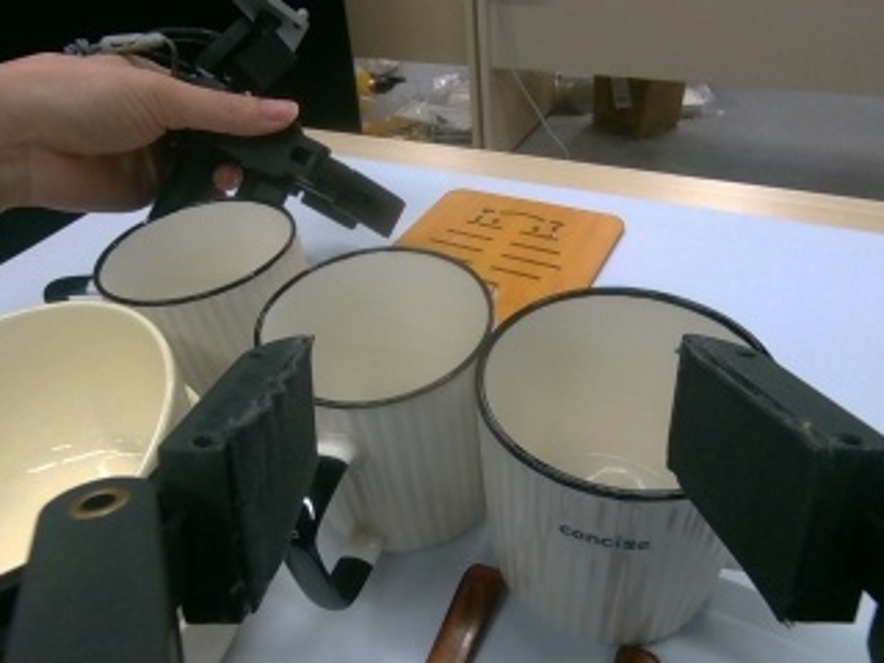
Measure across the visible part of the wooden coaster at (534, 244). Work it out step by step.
Physical size ~ 13.5 cm
Opposite edges: (402, 240), (595, 275)
Size in pixels = sqrt((595 - 402)**2 + (275 - 240)**2) = 196 px
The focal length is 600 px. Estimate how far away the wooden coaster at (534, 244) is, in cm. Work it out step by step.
Depth = focal length * physical size / size in pixels = 600 * 13.5 / 196 = 41.3 cm
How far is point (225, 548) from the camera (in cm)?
6.8
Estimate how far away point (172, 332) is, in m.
0.243
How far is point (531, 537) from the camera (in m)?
0.182
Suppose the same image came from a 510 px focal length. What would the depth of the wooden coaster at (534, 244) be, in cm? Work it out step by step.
Depth = focal length * physical size / size in pixels = 510 * 13.5 / 196 = 35.1 cm
